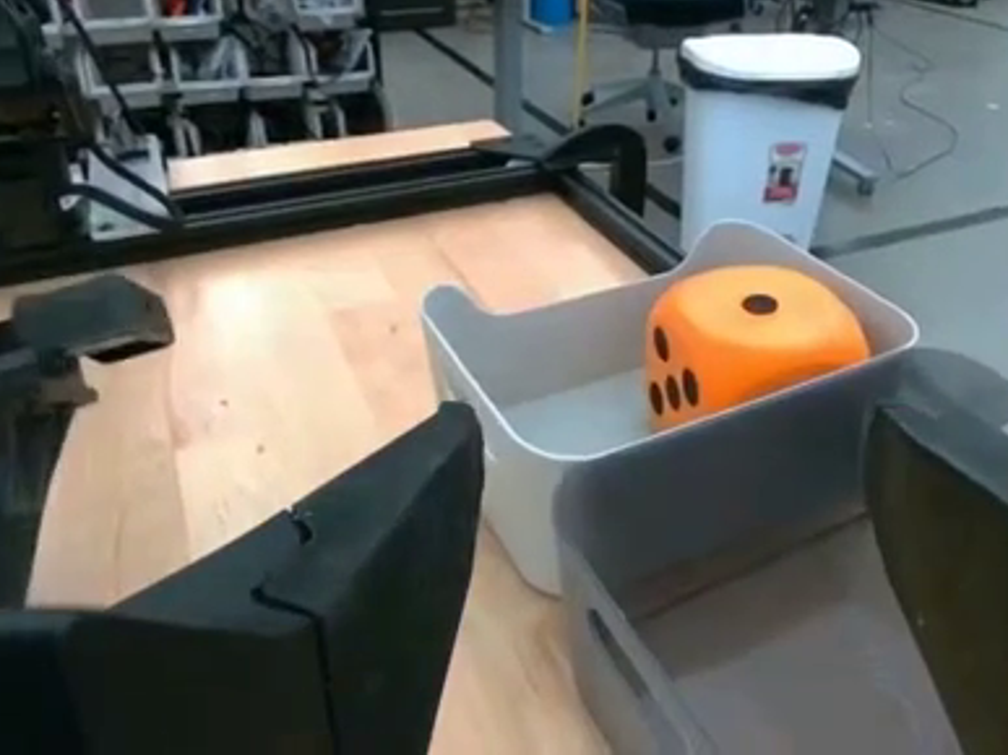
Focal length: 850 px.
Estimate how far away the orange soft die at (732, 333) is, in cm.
38.4
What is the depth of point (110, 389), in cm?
44.2
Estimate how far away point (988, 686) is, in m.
0.077
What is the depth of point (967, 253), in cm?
247.7
